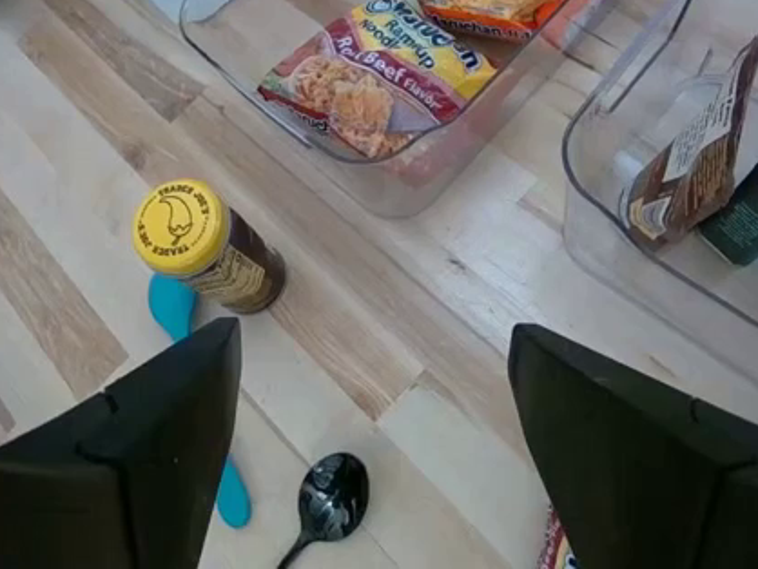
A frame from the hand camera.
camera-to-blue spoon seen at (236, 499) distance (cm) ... 34.1
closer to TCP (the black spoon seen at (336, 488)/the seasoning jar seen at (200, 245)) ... seasoning jar
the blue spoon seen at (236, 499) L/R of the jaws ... left
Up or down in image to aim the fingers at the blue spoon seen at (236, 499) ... down
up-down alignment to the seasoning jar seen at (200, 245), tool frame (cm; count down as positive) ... 4.3
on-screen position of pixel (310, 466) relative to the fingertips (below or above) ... below
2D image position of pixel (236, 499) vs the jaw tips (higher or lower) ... lower
